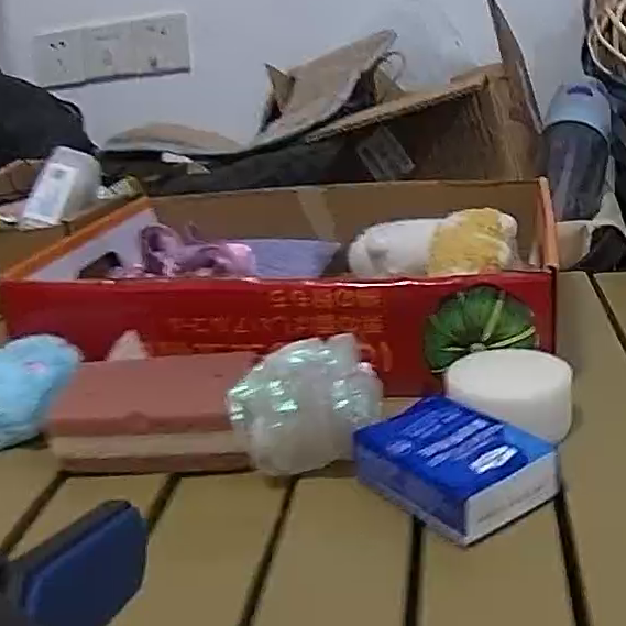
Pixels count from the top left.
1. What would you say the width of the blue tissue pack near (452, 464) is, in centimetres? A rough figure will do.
Roughly 7 cm.
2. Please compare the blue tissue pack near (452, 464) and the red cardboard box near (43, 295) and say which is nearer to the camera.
The blue tissue pack.
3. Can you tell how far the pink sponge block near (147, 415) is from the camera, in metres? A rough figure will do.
I'd estimate 0.37 m.
